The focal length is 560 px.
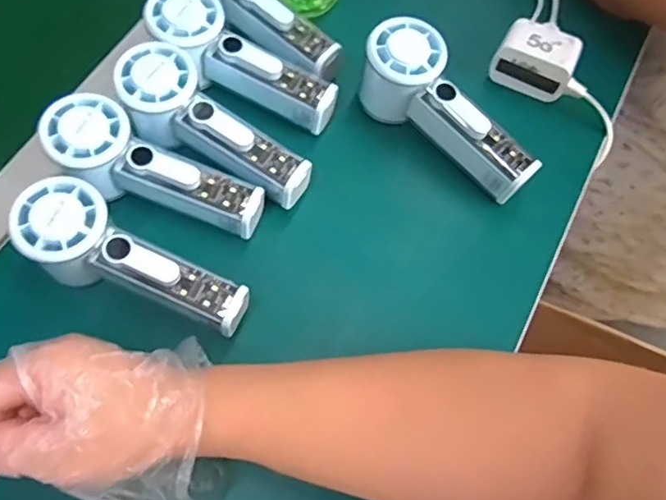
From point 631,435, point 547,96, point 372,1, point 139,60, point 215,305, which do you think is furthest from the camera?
point 372,1

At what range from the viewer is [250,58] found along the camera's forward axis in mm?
420

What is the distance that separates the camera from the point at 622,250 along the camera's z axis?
674 mm

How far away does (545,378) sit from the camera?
11.72 inches

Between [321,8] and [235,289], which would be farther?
[321,8]

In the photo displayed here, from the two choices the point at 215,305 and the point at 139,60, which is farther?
the point at 139,60

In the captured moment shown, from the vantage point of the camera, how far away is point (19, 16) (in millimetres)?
572

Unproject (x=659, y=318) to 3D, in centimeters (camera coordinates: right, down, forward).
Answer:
(42.6, 9.1, 75.9)

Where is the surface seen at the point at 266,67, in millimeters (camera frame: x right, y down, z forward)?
(-50, -135, 419)

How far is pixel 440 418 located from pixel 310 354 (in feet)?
0.410

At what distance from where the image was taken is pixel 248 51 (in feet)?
1.382

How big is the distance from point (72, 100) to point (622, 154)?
1.810ft

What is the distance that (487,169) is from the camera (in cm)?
40.6

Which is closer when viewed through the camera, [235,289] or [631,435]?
[631,435]

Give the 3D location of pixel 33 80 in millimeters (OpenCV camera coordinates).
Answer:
(-326, -184, 600)

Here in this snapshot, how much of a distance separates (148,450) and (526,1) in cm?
48.2

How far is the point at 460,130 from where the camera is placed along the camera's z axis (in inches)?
16.01

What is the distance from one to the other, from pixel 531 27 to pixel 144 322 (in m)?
0.367

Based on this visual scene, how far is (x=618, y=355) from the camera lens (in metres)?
0.706

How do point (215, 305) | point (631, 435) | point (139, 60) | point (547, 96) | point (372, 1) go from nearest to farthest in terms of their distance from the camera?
1. point (631, 435)
2. point (215, 305)
3. point (139, 60)
4. point (547, 96)
5. point (372, 1)

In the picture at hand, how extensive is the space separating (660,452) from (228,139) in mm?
306

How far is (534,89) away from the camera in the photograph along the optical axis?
1.513 feet

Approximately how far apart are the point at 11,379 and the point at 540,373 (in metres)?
0.272
